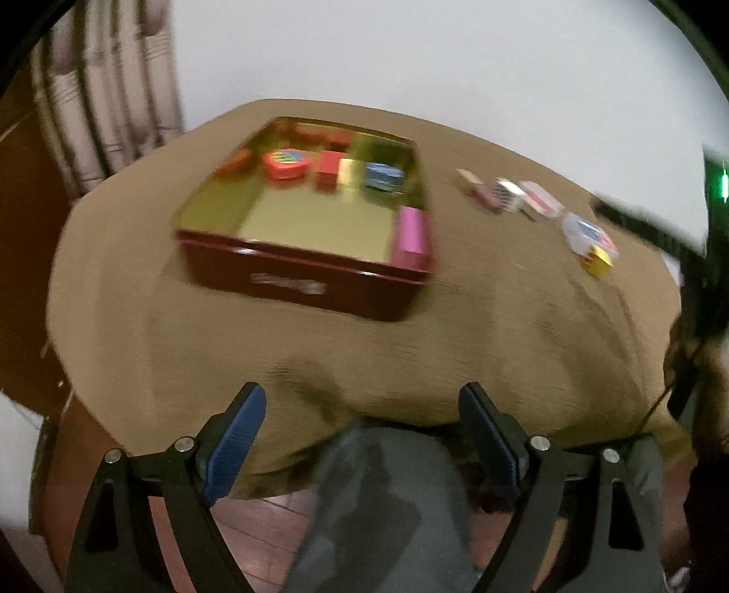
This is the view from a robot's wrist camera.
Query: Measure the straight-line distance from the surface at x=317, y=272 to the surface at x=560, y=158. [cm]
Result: 68.5 centimetres.
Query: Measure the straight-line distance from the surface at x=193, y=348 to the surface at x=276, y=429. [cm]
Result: 7.6 centimetres.
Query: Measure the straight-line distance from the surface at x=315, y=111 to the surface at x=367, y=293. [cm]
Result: 48.5 centimetres.
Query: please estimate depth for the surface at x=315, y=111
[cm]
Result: 45.5 centimetres.
